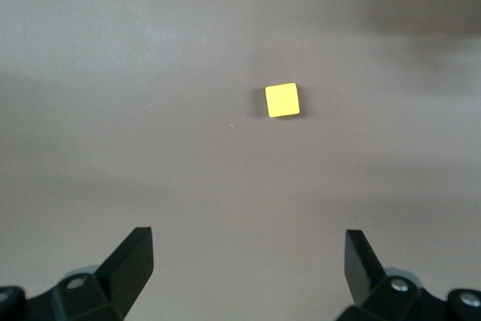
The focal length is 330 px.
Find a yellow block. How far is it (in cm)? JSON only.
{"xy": [282, 96], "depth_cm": 52.6}
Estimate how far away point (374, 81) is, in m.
0.57
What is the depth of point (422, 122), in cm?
57.5
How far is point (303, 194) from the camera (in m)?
0.59
